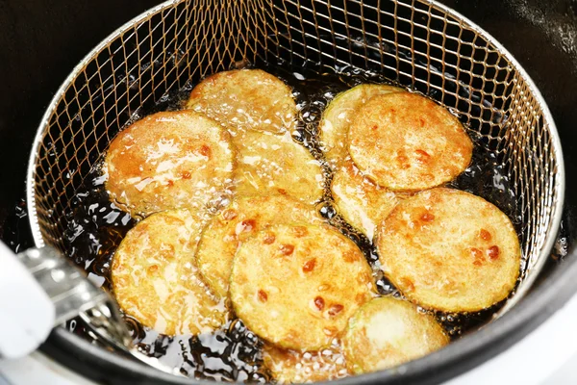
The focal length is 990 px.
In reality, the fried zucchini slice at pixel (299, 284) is 57 mm wide.
